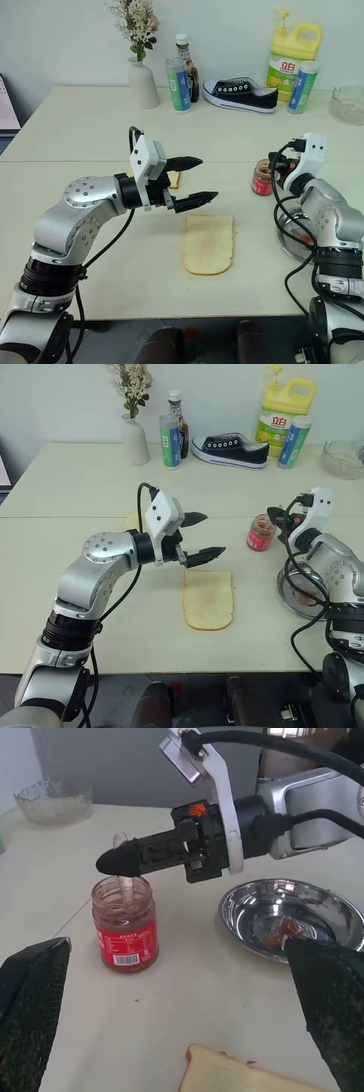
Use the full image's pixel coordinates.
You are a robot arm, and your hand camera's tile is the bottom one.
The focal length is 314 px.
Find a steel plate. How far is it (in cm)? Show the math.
Pixel: (258, 913)
Opposite edges: (226, 927), (357, 908)
Span in the image = sqrt((357 - 226)**2 + (927 - 908)**2) = 132 px
Actual span ~ 13.4 cm
Distance = focal length * actual span / span in the image = 314 * 13.4 / 132 = 31.9 cm
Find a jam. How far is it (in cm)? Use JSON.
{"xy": [125, 934], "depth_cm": 26.7}
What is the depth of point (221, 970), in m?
0.29
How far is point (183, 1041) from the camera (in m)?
0.24
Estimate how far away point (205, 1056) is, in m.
0.22
